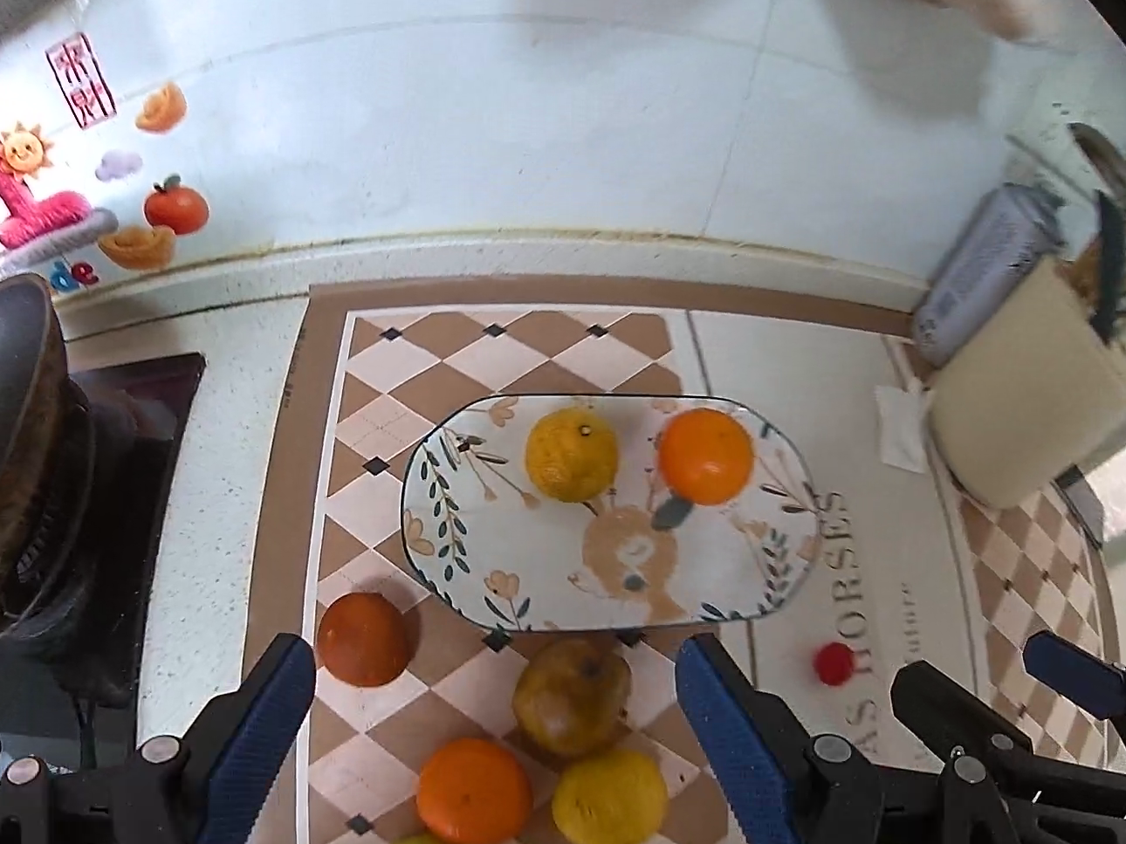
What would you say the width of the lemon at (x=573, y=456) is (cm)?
5.6cm
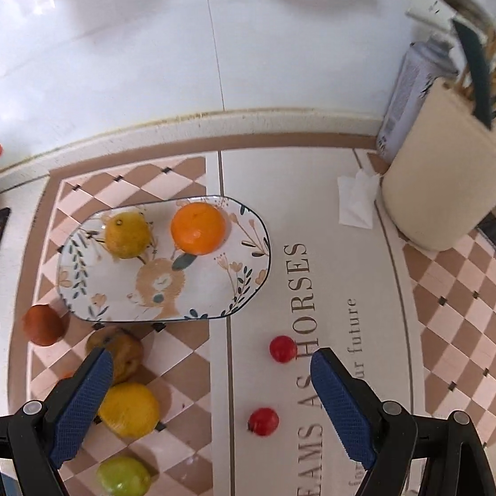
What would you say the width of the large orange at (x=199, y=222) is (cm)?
6.3cm
